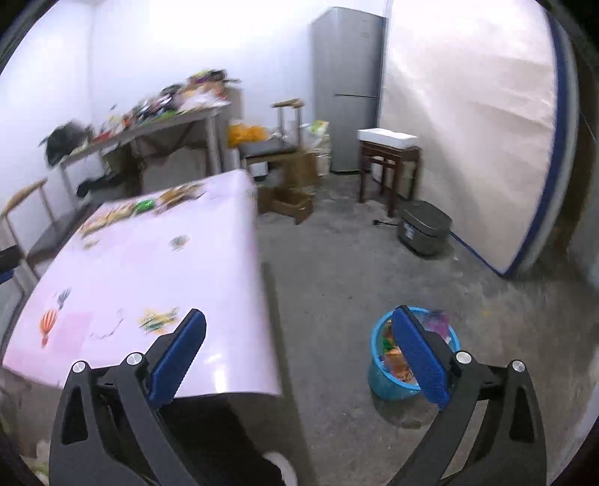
Euclidean distance the grey concrete floor near (337, 269) to the spot at (121, 184) (m): 1.437
